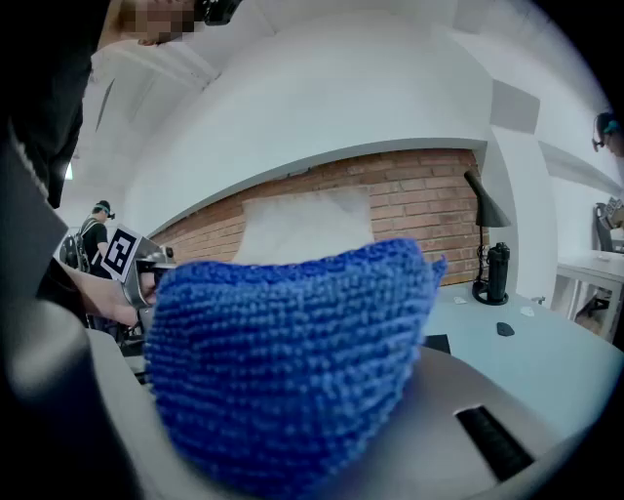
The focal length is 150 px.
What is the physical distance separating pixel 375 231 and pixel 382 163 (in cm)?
33.9

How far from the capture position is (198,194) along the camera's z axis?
805mm

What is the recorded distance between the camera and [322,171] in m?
0.71

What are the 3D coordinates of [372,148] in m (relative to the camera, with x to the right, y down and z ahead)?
(0.260, -0.429, 0.538)

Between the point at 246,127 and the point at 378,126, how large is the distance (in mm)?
708

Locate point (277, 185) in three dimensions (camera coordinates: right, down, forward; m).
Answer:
(-0.200, -0.362, 0.788)

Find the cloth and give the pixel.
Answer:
(293,381)

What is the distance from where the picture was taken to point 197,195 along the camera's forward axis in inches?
31.84

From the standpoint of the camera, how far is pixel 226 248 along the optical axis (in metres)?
0.96

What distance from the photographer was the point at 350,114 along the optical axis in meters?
0.51

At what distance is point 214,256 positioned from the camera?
1008 mm

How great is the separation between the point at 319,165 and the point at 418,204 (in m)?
0.53

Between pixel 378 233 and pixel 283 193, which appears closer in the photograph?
pixel 378 233

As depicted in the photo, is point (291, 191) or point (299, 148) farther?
point (291, 191)

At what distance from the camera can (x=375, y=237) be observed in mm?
664

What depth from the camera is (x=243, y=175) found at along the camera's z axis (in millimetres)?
685

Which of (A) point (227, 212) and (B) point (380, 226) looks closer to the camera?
(B) point (380, 226)

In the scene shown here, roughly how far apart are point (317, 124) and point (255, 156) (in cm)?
34.1
